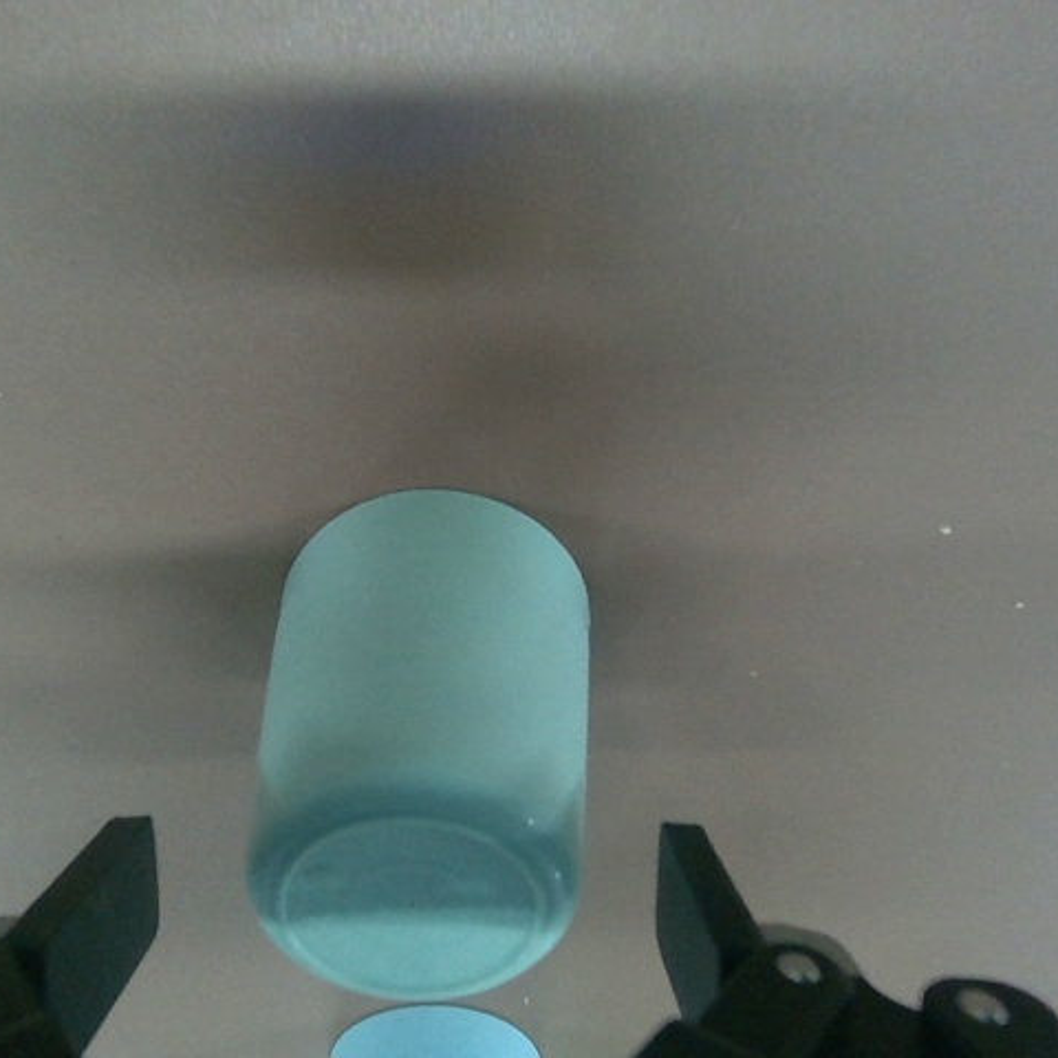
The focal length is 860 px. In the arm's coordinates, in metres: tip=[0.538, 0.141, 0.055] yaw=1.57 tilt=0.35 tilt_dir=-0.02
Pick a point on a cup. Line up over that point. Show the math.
Cup: at (422, 706)
Where the gripper would land: (416, 842)
Offset right in the image ≈ 0.003 m
Offset up in the image ≈ 0.037 m
Image right, in the arm's axes = (cos(yaw), sin(yaw)) = (cos(1.57), sin(1.57)) = (0.001, 1.000)
Image up, in the arm's axes = (-sin(yaw), cos(yaw)) = (-1.000, 0.001)
Move = offset right · image right + offset up · image up = 0.003 · (0.001, 1.000) + 0.037 · (-1.000, 0.001) = (-0.037, 0.003) m
Target = tip + move = (0.538, 0.141) + (-0.037, 0.003) = (0.501, 0.144) m
Length of the move = √((-0.037)² + 0.003²) = 0.037 m
Lined up before the move (within 0.02 m)? 0.037 ≥ 0.02, so no
